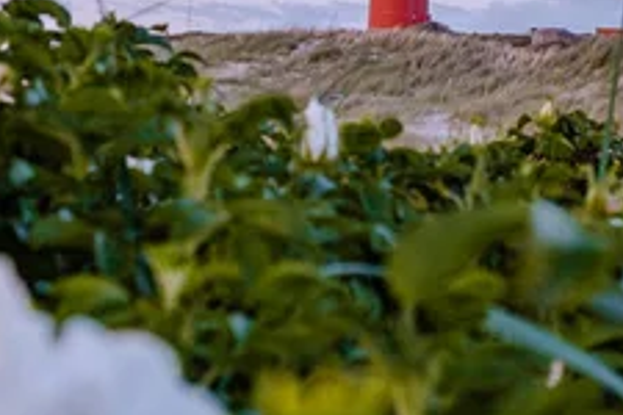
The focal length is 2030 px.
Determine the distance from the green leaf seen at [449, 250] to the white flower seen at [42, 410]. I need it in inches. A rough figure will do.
Approx. 5 inches.
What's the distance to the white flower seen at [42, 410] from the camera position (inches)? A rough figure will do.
Approx. 19 inches.
